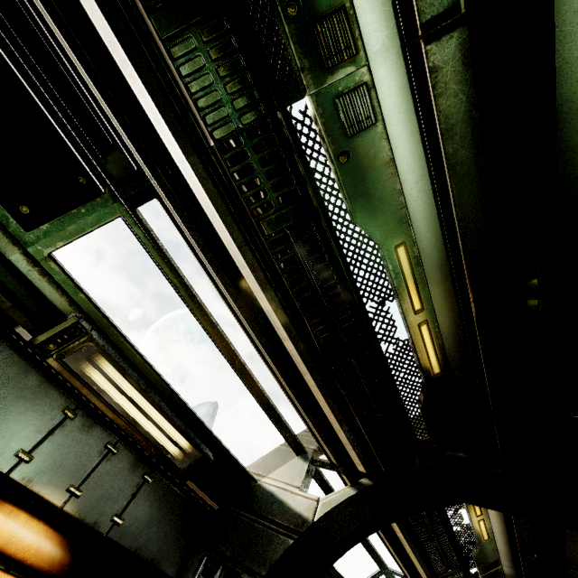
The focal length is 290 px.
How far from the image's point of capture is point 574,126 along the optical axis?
1.62 meters

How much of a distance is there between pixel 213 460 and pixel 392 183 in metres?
3.21

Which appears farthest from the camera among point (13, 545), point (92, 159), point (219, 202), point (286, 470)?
point (286, 470)

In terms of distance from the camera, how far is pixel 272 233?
1920 millimetres

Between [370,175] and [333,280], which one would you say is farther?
[333,280]

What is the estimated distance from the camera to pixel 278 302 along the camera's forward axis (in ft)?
7.04

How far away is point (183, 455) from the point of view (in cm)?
303

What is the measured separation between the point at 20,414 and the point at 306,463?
2865 millimetres

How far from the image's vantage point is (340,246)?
6.58 feet

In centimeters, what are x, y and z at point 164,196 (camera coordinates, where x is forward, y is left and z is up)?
(197, 85, 63)

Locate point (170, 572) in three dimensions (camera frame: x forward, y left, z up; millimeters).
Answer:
(3008, 1236, -2947)

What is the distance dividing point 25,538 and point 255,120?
3455mm

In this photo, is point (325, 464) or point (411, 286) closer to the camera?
point (411, 286)

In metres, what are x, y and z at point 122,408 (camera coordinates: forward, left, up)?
(2.70, 1.56, -1.12)

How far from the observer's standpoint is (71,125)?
6.31 feet

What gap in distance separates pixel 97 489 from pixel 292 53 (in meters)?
3.65

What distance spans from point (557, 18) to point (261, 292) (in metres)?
2.17

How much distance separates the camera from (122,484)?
2.75m

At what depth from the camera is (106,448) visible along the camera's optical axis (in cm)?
267

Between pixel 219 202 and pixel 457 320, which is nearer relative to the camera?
pixel 219 202

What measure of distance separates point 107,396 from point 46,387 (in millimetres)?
455

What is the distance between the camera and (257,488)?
352cm

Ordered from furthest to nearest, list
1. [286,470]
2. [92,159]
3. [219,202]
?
[286,470] → [92,159] → [219,202]
